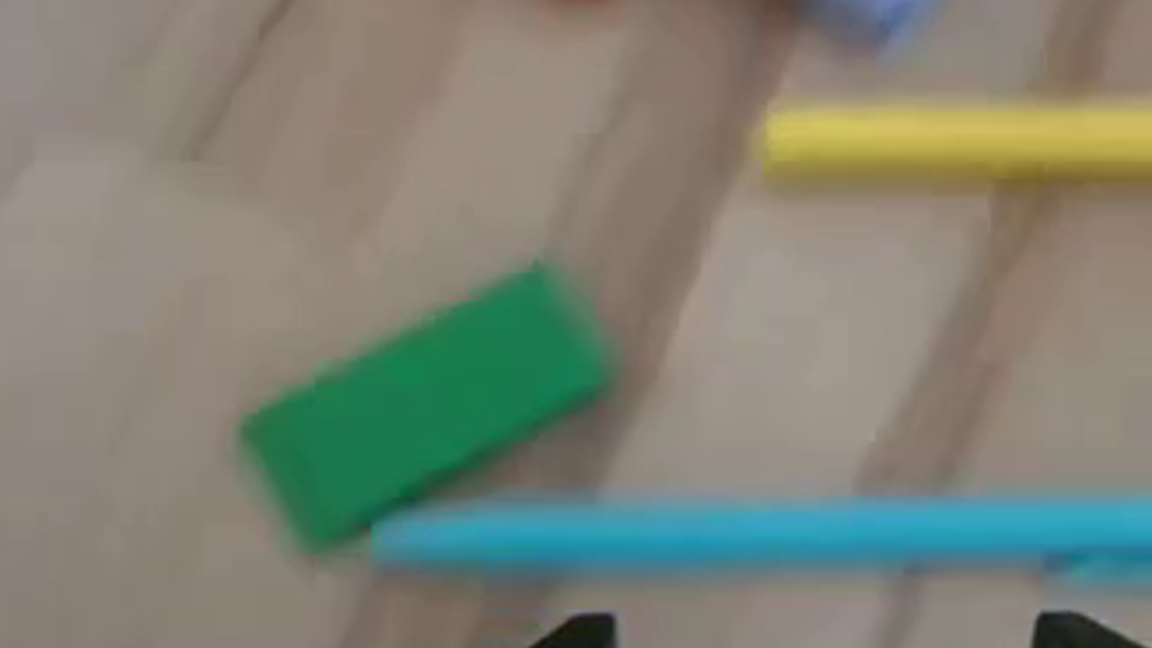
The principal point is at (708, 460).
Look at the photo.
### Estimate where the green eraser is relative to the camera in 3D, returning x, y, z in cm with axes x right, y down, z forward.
(-3.8, -0.8, 15.3)

